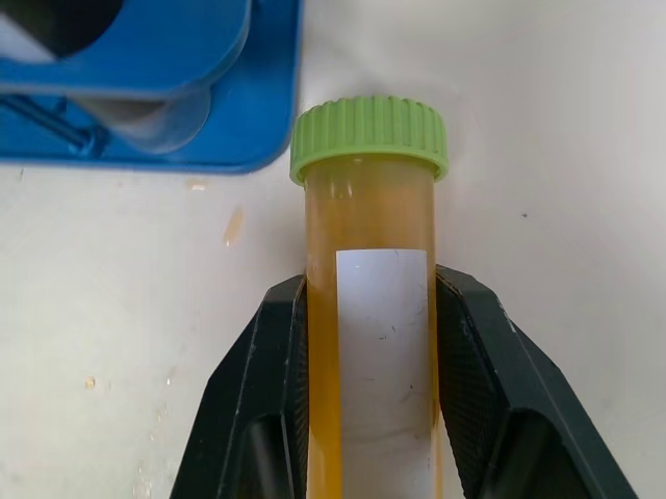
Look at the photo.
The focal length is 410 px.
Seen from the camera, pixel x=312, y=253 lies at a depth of 9.0 cm.
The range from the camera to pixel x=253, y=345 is 7.1 cm.
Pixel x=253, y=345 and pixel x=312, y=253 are 2.7 cm apart.
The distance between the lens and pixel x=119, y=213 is 11.4 cm.
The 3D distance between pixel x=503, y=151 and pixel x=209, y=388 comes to 9.4 cm.
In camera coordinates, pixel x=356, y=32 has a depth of 11.6 cm.
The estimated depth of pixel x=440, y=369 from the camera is 8.7 cm.
